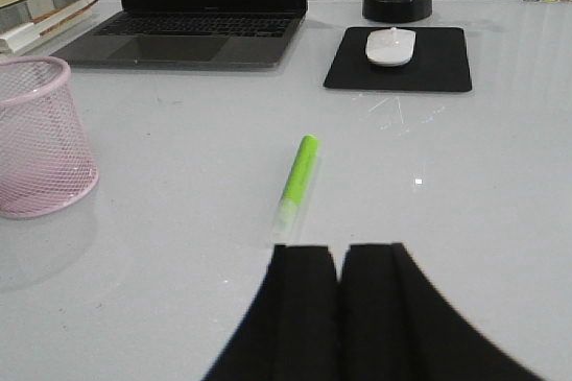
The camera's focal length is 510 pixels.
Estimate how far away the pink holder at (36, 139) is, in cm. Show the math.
Physical size ≈ 12.5 cm
Edges: (49, 56), (49, 213)
Apparent size = 213 − 56 = 157 px
Distance from the camera = focal length × physical size / apparent size = 510 × 12.5 / 157 = 40.6 cm
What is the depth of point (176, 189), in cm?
42.3
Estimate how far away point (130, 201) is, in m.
0.411
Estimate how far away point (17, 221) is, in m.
0.395
